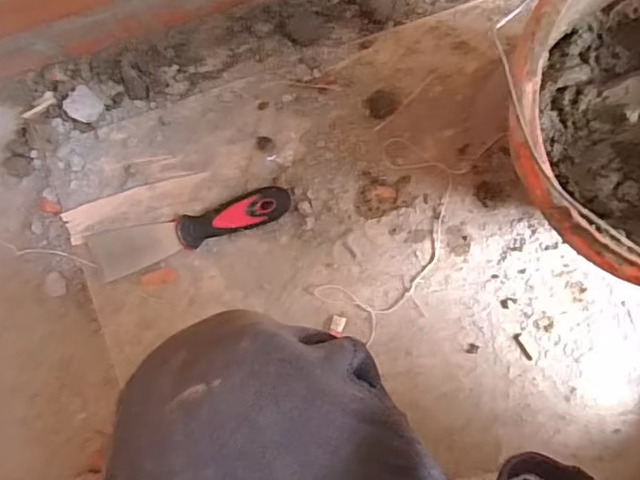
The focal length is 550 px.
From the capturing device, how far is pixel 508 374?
52.7 centimetres

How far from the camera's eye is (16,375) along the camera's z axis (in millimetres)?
541

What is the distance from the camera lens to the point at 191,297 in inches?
20.87

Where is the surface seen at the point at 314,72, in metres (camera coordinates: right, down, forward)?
(-0.007, -0.154, 0.513)

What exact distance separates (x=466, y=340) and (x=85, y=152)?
1.339 ft

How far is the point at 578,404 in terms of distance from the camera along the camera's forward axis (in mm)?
526

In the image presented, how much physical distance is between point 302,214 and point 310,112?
9.5 centimetres

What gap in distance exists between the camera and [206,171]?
51.9cm

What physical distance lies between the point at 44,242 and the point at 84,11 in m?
0.224

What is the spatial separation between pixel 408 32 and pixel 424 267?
215 millimetres

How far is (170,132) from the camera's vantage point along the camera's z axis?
0.520 meters

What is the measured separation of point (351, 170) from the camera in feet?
1.703

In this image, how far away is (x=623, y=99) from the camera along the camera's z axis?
444 mm

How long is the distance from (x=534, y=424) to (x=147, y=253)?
39.9cm

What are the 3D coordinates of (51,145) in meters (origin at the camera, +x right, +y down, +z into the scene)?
(-0.264, -0.093, 0.518)

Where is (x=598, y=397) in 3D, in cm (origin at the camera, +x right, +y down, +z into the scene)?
(25.7, 14.8, 52.6)

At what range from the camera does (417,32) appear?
0.513m

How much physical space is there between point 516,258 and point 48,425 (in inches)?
19.52
